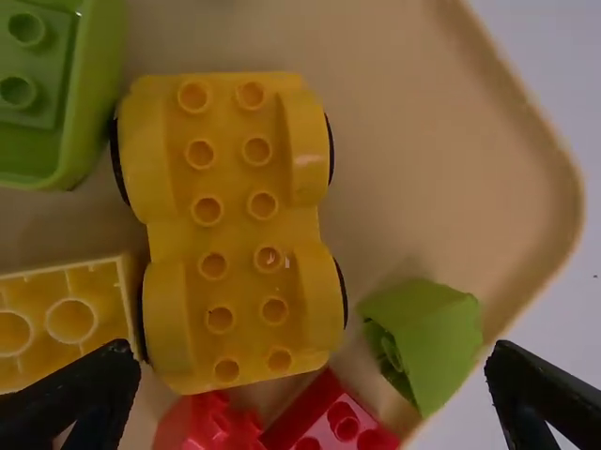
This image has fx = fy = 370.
Compute the depth of point x=151, y=357 in camera coordinates. Tell me briefly. -> 10.3 centimetres, roughly.
I want to know how far point x=575, y=189 is from the camera. Tell me briefly. -> Looks like 15.6 centimetres.
Which would the camera see as farther away: point x=28, y=360 or point x=305, y=430? Tell me briefly. -> Point x=305, y=430 is further.
Which has the lower depth value, point x=63, y=382 or point x=268, y=57? Tell me briefly. -> The nearer one is point x=63, y=382.
i need the depth for point x=365, y=140
Tell me briefly. -> 14.0 centimetres, roughly.
